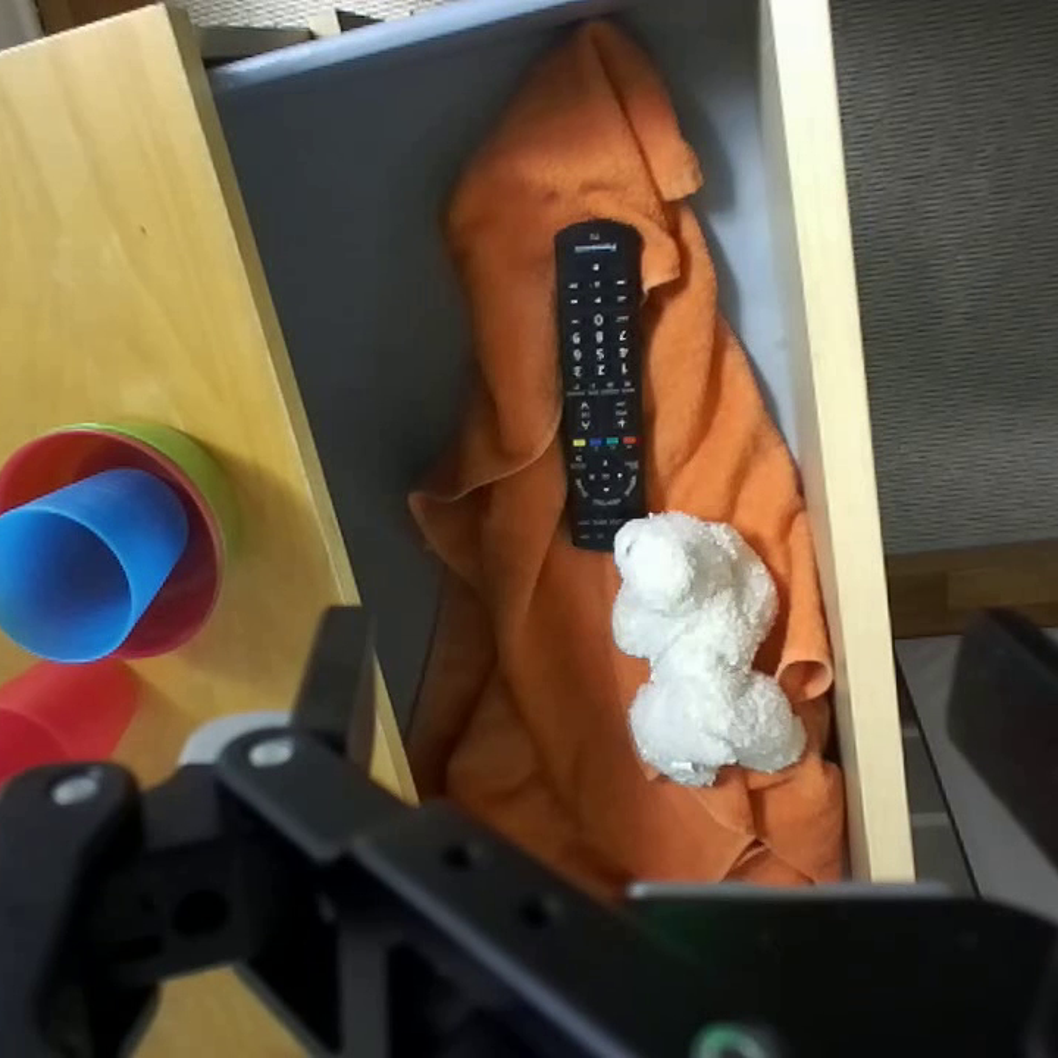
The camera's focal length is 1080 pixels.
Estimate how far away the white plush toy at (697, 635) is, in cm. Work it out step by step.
Physical size ≈ 15.7 cm
Opposite edges: (672, 514), (724, 764)
Size in pixels = √((724 - 672)² + (764 - 514)²) = 255 px
Distance = focal length · physical size / size in pixels = 1080 · 15.7 / 255 = 66.5 cm
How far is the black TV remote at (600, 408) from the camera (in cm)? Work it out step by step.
Physical size ≈ 20.9 cm
Opposite edges: (596, 220), (604, 550)
Size in pixels = √((604 - 596)² + (550 - 220)²) = 330 px
Distance = focal length · physical size / size in pixels = 1080 · 20.9 / 330 = 68.4 cm
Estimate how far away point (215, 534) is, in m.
0.497
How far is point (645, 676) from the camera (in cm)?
72.0
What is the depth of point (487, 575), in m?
0.749
